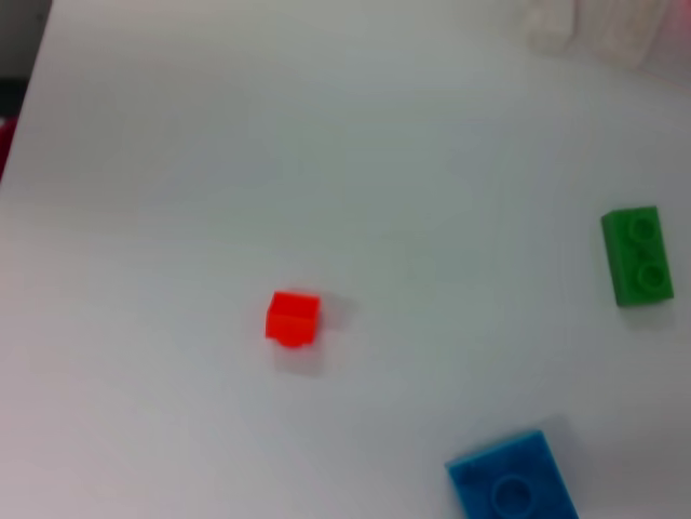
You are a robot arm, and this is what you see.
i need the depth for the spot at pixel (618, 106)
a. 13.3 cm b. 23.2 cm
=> b.
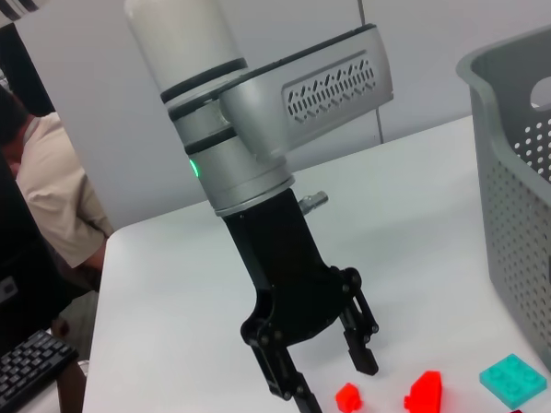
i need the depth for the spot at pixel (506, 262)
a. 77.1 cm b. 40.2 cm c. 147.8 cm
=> b.
